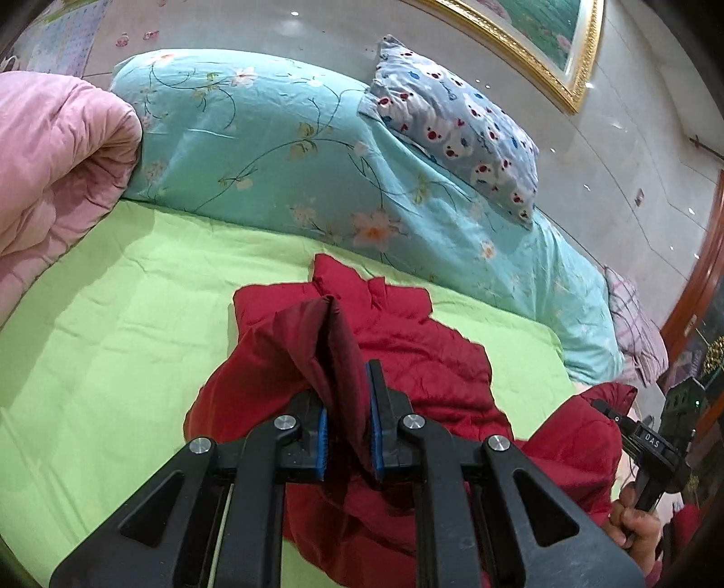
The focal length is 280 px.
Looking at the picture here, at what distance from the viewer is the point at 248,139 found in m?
0.439

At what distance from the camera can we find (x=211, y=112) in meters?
0.396

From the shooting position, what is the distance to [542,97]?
58.0 cm

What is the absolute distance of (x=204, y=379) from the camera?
316 mm

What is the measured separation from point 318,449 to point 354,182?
1.701 feet

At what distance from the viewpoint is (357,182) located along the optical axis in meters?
0.516

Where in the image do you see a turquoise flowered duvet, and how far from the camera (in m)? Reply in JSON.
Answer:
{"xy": [272, 149], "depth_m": 0.460}

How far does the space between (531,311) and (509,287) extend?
165mm

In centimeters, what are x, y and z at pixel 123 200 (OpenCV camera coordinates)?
(-50.6, -21.3, 45.1)

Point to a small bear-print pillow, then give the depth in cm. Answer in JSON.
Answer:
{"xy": [457, 122], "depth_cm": 49.1}

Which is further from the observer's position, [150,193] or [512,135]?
[512,135]

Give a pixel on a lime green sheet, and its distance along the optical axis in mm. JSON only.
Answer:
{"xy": [113, 317], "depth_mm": 304}

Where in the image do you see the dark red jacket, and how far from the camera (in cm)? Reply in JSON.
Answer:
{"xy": [407, 358], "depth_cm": 38.7}

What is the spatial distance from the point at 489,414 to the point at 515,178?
0.557 m

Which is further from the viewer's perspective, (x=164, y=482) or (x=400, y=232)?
(x=400, y=232)

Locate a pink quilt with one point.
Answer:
(54, 158)

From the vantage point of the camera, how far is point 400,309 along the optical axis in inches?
21.01

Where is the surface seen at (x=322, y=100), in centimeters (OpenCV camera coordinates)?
(-4.8, -36.3, 42.9)

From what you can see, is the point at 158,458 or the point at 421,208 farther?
the point at 421,208

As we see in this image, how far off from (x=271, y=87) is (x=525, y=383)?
84.3 centimetres

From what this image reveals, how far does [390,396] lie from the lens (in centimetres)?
9.1

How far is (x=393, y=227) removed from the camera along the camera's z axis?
1.889ft
